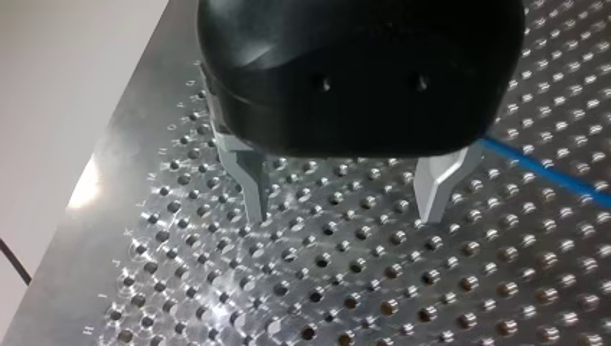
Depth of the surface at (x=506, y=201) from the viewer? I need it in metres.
0.259 metres

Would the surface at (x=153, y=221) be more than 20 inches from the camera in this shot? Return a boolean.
false

